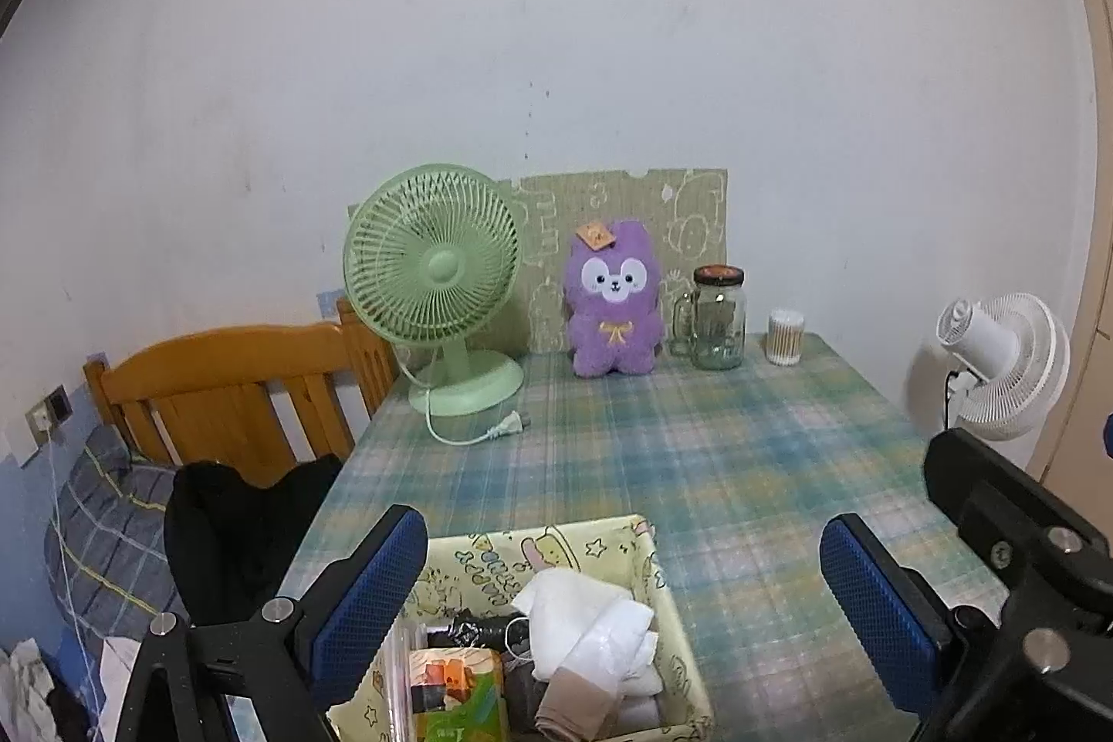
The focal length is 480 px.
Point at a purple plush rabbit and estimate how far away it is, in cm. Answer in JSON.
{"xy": [608, 285], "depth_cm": 65.1}
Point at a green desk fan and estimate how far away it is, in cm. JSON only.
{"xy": [432, 246], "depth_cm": 47.5}
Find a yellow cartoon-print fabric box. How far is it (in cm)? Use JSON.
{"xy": [480, 574], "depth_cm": 28.4}
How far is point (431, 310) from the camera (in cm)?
50.5
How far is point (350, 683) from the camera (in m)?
0.065
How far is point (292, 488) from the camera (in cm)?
75.7
